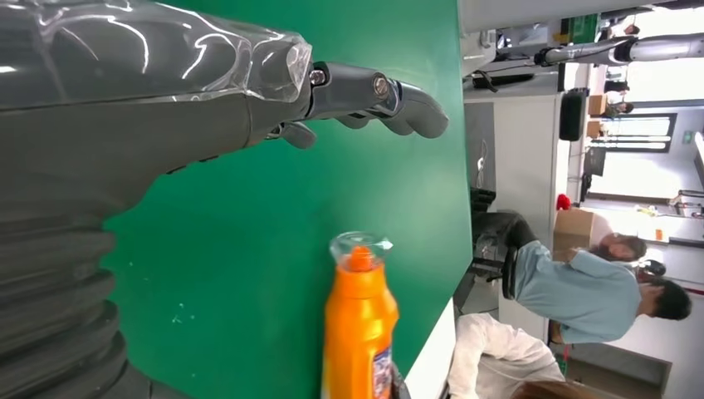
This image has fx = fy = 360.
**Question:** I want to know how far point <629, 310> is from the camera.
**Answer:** I'd estimate 1.4 meters.

